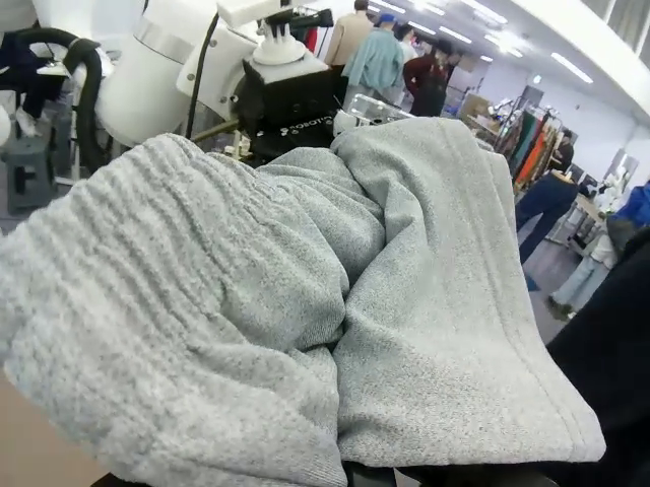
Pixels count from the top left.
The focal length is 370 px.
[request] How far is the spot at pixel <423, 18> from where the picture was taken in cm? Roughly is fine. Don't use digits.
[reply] five hundred eight centimetres
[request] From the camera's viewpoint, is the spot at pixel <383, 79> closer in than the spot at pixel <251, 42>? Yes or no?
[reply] no
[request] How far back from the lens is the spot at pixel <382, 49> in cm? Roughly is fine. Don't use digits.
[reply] three hundred thirty centimetres
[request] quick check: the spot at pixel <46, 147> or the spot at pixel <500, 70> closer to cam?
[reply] the spot at pixel <46, 147>
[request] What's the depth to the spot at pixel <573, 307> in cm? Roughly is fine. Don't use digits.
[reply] two hundred sixty centimetres
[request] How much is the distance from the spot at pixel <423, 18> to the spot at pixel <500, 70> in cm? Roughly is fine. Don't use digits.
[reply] one hundred fifty-eight centimetres
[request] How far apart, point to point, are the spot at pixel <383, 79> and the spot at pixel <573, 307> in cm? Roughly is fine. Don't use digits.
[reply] two hundred eighty centimetres
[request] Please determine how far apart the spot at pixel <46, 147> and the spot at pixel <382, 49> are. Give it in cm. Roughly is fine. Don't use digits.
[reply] three hundred ten centimetres
